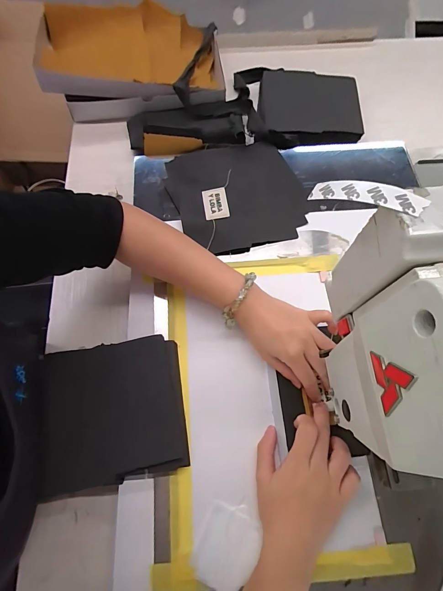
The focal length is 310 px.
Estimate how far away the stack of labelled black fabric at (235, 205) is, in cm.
47.1
